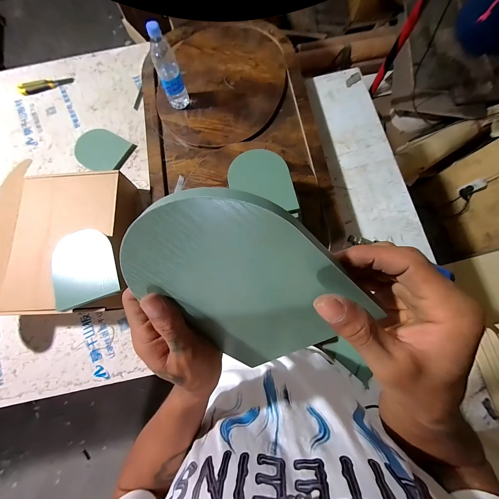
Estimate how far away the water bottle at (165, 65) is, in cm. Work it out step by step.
Edges: (149, 20), (182, 109)
True size ≈ 28.0 cm
Size in pixels = √((182 − 149)² + (109 − 20)²) = 95 px
Focal length ≈ 220 px
Depth = focal length × true size / size in pixels = 220 × 28.0 / 95 = 64.8 cm
